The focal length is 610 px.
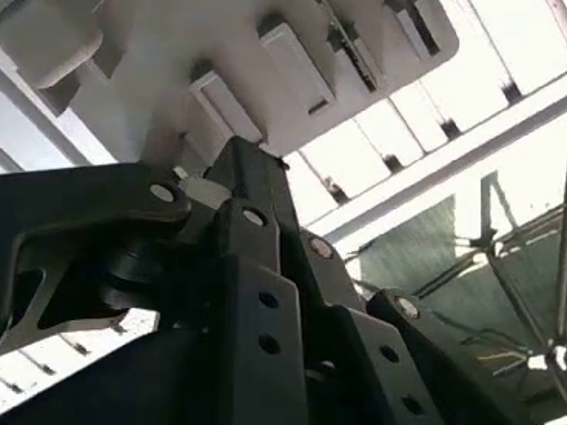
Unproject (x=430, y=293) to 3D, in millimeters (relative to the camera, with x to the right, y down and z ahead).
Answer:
(338, 188, 1473)

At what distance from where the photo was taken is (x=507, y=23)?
355 millimetres

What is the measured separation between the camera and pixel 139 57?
0.341 meters

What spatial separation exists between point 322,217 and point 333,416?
32.9 centimetres

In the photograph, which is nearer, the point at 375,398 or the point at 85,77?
the point at 375,398

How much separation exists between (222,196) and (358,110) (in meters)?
0.247

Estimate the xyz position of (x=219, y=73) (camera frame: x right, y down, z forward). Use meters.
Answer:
(-0.037, -0.080, 0.349)

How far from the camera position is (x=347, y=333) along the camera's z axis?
0.101 m

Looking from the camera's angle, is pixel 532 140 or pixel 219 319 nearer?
pixel 219 319

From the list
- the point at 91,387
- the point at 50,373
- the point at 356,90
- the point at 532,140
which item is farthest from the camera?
the point at 50,373

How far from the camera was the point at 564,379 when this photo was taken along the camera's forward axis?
1163 mm

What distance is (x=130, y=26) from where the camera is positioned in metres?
0.331

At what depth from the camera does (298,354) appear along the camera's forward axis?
0.286 feet

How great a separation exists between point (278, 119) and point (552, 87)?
0.161 meters

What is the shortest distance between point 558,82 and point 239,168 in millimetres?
286

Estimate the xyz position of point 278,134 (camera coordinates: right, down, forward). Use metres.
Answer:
(-0.004, -0.047, 0.372)

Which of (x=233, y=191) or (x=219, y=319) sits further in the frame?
(x=233, y=191)

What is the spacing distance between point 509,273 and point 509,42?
1247 millimetres

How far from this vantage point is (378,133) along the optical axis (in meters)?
0.385

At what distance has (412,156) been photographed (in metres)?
0.395

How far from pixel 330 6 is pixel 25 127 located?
0.197 metres

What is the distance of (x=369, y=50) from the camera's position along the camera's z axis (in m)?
0.348

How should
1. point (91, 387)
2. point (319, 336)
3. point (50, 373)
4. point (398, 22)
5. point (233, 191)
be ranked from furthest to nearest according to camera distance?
point (50, 373), point (398, 22), point (233, 191), point (319, 336), point (91, 387)
